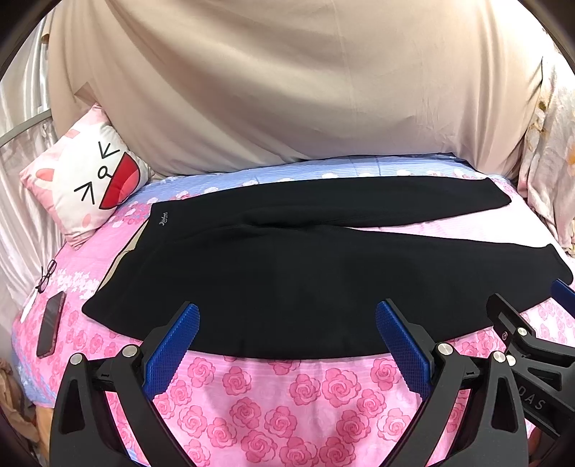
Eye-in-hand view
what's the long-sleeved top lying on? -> on the rose-print sheet
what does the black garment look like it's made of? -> It looks like a soft woven or knit fabric.
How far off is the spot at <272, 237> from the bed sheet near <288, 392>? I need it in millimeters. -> about 229 mm
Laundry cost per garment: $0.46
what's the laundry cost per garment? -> It's $0.46 per garment.
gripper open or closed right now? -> The gripper jaws are open, with a wide gap between them.
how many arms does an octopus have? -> An octopus has eight arms.
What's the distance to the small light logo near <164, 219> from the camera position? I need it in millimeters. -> about 451 mm
